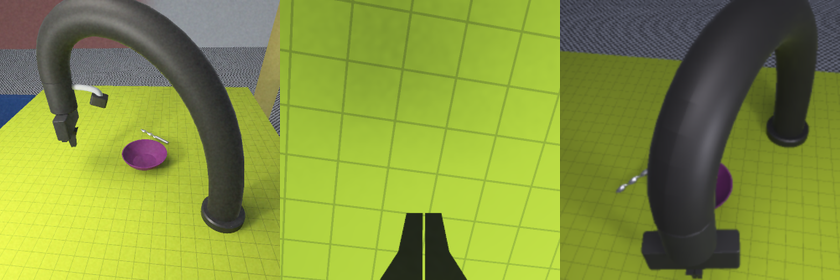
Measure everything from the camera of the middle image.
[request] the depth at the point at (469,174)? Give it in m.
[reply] approx. 0.211 m
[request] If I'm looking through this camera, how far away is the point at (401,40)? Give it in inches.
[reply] approx. 7.1 in
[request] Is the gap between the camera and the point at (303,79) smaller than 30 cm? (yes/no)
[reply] yes
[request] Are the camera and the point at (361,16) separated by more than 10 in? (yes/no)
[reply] no
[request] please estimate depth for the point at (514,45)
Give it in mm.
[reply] approx. 184 mm
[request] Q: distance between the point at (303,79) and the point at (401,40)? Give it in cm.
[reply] approx. 5.6 cm
